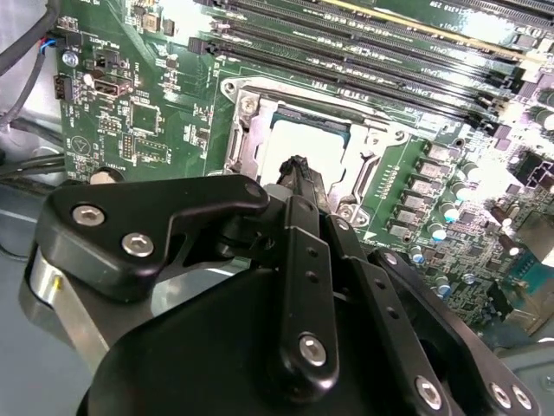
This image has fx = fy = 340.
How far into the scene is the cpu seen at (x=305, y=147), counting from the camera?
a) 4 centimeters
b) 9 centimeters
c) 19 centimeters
c
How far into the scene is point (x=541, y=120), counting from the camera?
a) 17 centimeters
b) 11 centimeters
a
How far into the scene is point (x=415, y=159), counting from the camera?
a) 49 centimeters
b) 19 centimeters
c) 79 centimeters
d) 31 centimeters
b
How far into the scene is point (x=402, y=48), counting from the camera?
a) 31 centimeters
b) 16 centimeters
b
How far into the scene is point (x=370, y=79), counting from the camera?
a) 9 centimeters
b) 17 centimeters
b
